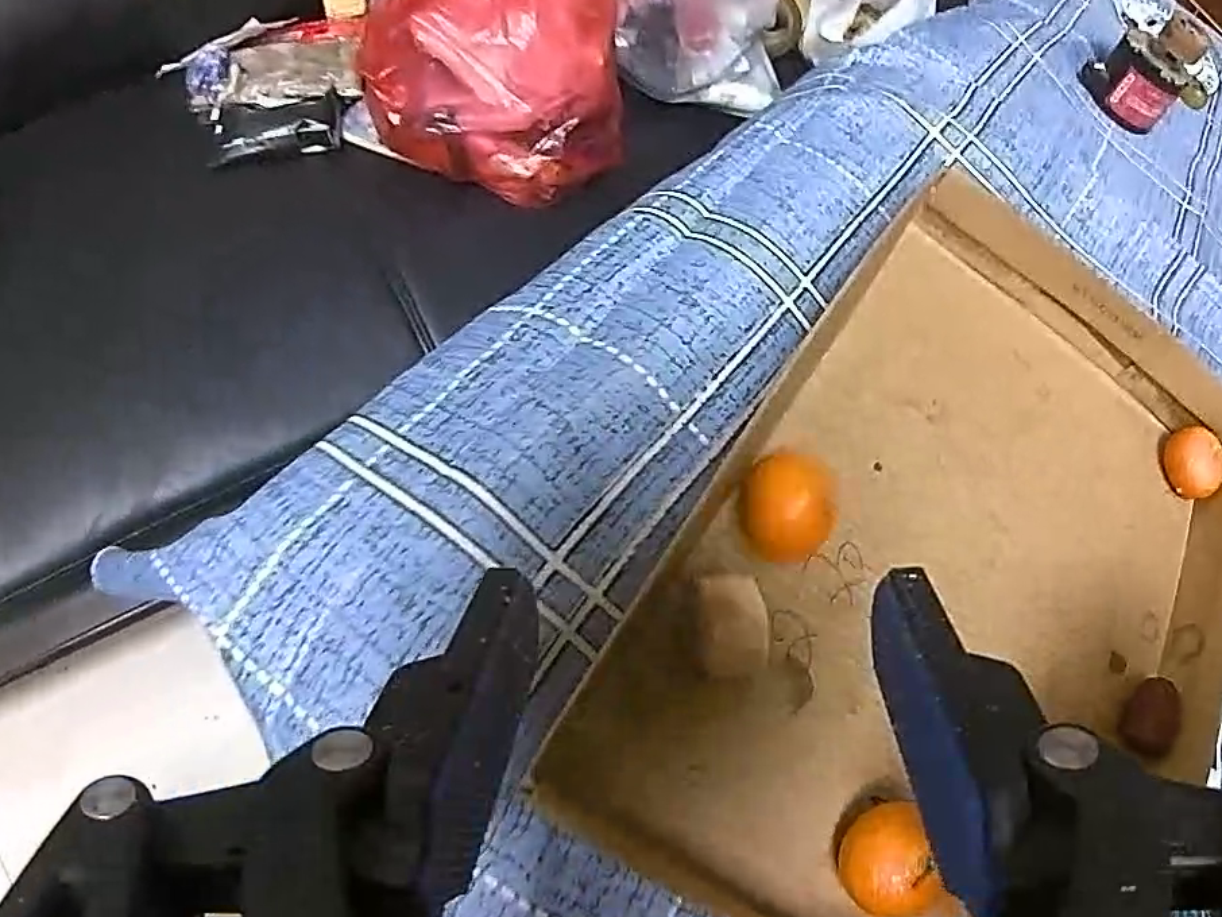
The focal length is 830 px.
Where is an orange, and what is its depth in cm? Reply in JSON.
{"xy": [788, 499], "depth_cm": 24.6}
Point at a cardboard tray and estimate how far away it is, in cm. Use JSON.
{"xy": [990, 407], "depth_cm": 33.0}
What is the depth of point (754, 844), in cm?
21.2
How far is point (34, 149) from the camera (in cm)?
61.6
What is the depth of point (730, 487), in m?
0.261
